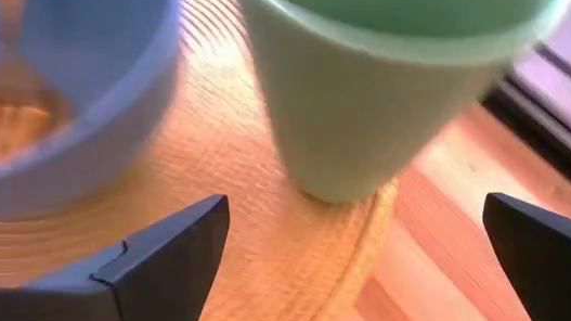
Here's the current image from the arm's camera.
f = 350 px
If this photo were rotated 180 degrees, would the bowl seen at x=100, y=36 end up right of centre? yes
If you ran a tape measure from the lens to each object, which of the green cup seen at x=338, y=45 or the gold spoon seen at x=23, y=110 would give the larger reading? the gold spoon
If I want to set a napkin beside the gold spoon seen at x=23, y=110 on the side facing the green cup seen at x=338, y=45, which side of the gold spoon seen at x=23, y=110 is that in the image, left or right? right
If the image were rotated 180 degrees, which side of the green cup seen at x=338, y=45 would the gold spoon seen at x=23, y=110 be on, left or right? right
